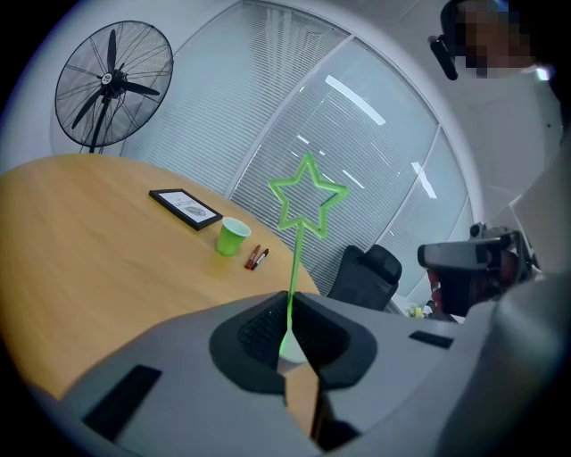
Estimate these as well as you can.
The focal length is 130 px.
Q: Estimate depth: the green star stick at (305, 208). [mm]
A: Approx. 851mm.
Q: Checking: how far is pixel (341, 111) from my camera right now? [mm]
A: Approx. 666mm.
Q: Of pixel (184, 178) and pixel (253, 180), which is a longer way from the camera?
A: Pixel (253, 180).
